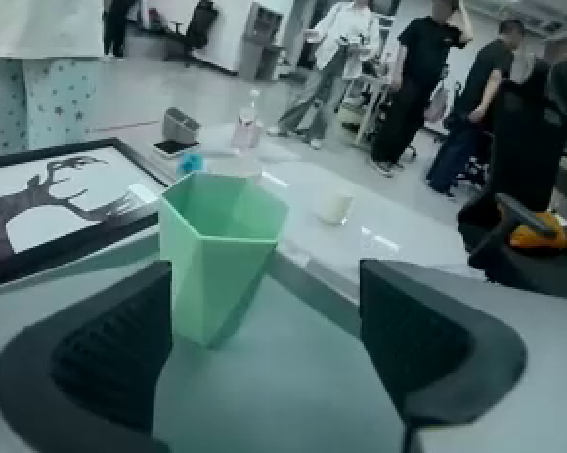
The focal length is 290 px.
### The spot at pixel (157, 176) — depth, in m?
0.302 metres.

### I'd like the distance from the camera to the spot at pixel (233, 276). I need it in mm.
151 millimetres.

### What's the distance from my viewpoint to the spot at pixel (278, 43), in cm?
427.1 centimetres.

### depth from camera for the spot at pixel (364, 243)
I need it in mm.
803 millimetres.

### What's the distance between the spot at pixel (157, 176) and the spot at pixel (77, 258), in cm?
13.7 centimetres.

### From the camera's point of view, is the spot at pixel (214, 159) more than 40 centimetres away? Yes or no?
Yes.

